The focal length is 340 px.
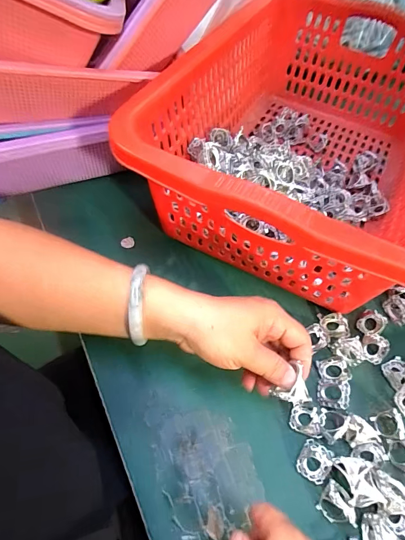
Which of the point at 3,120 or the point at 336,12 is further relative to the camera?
the point at 336,12

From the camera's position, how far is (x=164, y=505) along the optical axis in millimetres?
264

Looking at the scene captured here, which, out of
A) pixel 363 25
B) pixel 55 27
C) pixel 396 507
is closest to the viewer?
pixel 396 507

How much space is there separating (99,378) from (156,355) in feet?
0.192

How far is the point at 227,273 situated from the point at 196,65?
8.93 inches

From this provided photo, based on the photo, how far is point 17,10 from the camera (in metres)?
0.282

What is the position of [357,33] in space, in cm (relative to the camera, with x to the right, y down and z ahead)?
(27.1, -40.9, 59.7)

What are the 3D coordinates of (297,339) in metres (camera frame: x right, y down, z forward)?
(0.078, 0.058, 0.272)

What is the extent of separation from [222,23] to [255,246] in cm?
29.4

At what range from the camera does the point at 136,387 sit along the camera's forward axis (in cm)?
31.4

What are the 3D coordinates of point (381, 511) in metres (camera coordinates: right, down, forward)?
(0.140, 0.191, 0.255)

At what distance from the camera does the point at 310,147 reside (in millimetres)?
539

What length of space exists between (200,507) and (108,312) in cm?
17.2

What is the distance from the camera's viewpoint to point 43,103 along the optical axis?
0.363m

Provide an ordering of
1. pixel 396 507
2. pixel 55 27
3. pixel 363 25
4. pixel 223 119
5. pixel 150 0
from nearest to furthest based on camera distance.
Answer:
pixel 396 507 → pixel 55 27 → pixel 150 0 → pixel 223 119 → pixel 363 25

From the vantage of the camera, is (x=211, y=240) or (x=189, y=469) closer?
(x=189, y=469)

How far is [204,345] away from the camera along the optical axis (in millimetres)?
258

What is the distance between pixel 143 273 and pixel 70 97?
0.726ft

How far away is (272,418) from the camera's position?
0.303m

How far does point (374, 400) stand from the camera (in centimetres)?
31.9

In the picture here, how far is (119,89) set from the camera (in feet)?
1.207

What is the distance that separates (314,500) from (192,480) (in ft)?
0.334

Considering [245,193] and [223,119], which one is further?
[223,119]
